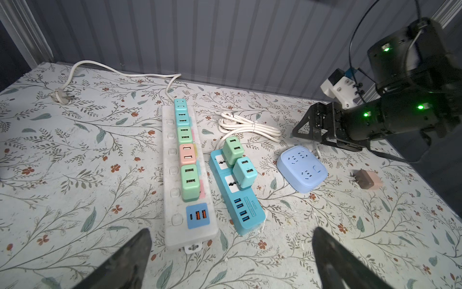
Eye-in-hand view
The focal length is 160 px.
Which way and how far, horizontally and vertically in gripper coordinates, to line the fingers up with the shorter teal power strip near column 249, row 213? 1.4 in right / 5.4 in down
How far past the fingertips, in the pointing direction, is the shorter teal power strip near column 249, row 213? About 5.5 in
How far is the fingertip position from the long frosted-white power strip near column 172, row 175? About 8.9 in
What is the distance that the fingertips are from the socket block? About 12.7 in
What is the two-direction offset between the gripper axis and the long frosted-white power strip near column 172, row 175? 4.1 in left / 3.6 in down
